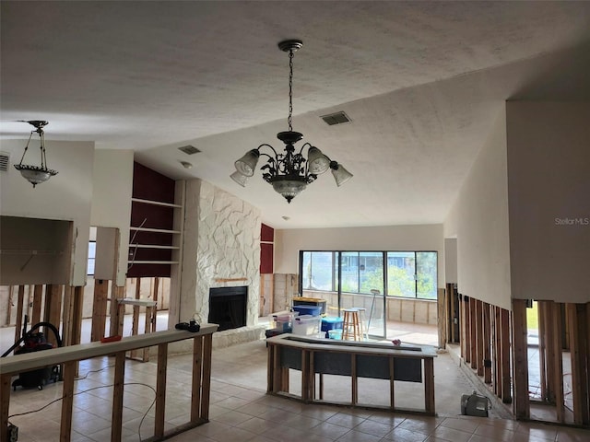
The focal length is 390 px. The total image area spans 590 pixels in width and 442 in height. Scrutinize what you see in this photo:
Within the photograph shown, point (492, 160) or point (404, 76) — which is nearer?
point (404, 76)

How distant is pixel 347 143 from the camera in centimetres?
543

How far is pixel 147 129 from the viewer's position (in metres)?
4.82

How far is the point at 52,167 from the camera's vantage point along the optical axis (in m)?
4.95

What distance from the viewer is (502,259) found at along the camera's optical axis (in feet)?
13.5

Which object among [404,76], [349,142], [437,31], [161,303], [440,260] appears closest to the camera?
[437,31]

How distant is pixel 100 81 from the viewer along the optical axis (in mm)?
2795

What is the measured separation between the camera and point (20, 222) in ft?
18.0

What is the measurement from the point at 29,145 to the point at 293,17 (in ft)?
13.0

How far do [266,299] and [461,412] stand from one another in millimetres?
7244

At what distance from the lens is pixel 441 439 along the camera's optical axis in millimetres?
3451

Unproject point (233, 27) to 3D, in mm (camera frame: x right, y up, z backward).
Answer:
(-351, 1110, -2238)

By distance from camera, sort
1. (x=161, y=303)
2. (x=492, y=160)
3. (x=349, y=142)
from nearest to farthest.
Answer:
(x=492, y=160), (x=349, y=142), (x=161, y=303)

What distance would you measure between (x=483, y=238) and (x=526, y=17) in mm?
3068

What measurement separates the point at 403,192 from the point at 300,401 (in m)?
4.10

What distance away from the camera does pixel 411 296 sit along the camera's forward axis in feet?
31.6

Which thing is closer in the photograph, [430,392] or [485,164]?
[430,392]

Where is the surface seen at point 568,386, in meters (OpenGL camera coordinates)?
(3.72, -2.25, -5.32)

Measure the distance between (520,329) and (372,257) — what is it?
223 inches

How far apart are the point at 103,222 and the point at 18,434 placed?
3.41 metres

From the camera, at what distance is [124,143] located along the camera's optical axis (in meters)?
5.88

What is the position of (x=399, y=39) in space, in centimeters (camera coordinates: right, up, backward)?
(71, 123, -264)
